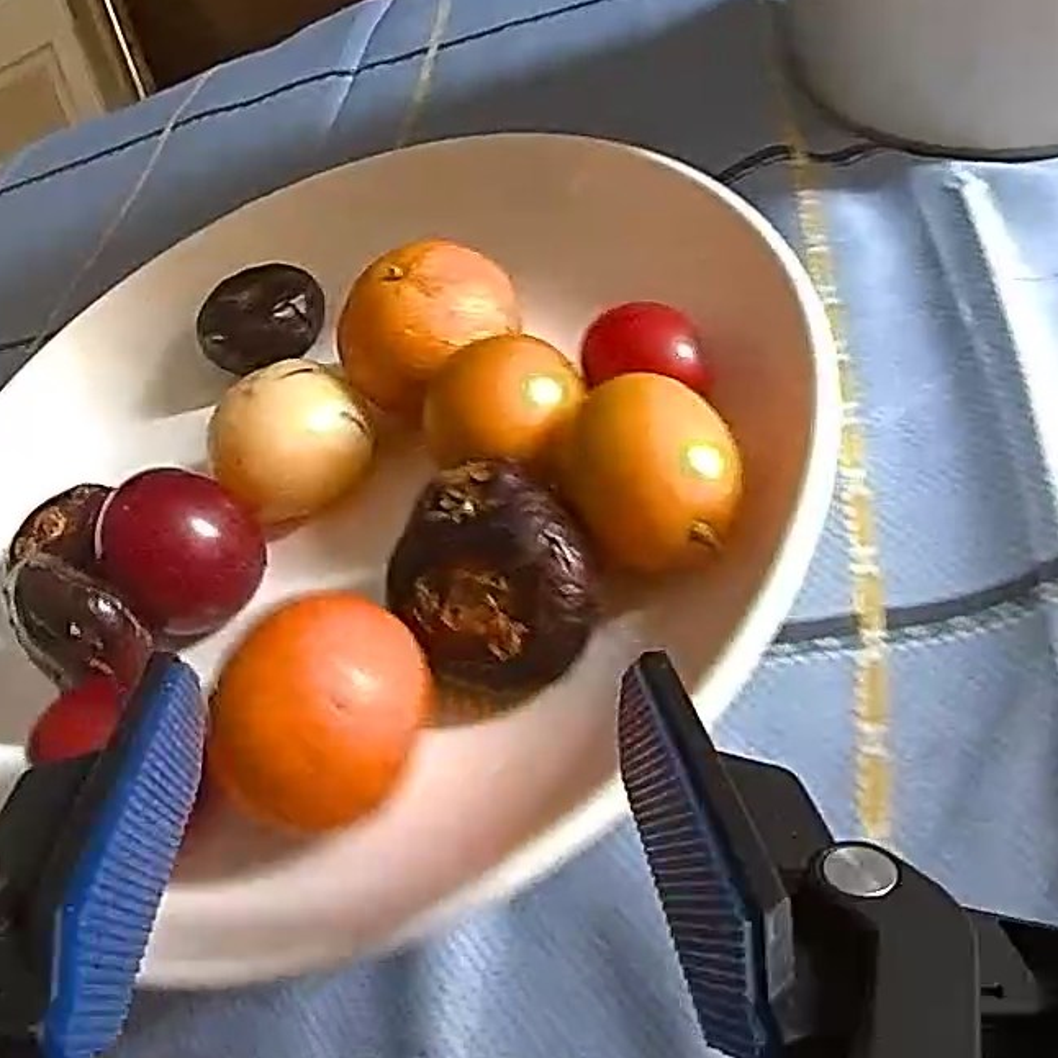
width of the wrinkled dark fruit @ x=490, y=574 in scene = 0.042 m
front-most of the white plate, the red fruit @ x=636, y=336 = The red fruit
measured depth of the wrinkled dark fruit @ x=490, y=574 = 0.187 m
